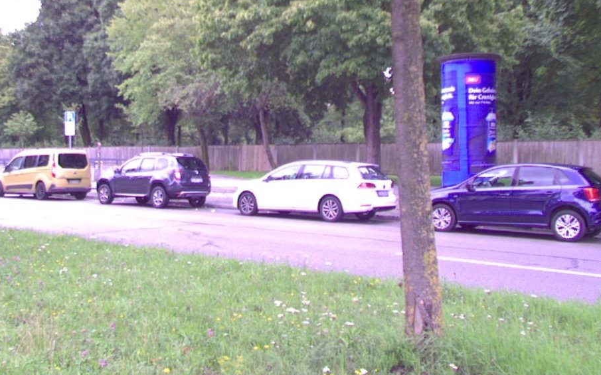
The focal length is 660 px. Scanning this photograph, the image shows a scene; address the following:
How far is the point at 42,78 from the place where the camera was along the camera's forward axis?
195 feet

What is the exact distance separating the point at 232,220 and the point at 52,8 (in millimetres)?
50450

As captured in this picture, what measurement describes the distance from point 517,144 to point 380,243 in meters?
24.7

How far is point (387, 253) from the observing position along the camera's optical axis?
10267 mm

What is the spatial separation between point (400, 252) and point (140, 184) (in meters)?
12.0

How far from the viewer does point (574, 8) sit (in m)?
13.2

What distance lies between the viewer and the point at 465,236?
13393 mm

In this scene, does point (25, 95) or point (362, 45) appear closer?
point (362, 45)

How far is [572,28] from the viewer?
14.0 meters

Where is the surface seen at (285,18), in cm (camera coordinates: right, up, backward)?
(-51, 555, -2204)

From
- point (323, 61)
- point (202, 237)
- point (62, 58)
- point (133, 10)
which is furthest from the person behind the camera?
point (62, 58)

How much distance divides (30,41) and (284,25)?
43.1 metres

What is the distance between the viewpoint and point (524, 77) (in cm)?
3827

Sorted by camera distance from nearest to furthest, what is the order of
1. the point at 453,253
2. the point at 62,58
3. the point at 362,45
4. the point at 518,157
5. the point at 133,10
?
the point at 453,253
the point at 362,45
the point at 518,157
the point at 133,10
the point at 62,58

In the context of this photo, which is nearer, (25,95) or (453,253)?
(453,253)

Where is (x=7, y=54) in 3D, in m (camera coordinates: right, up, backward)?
(-31.27, 13.83, -68.02)

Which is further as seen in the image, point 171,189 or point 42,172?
point 42,172

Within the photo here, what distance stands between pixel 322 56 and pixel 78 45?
45457 mm

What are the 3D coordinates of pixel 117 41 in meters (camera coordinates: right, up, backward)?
(-12.18, 9.46, -42.92)

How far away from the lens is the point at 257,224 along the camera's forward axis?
15.3 meters

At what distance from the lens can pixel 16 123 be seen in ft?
185

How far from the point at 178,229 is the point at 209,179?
22.5 feet

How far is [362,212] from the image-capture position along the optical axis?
15.6 metres
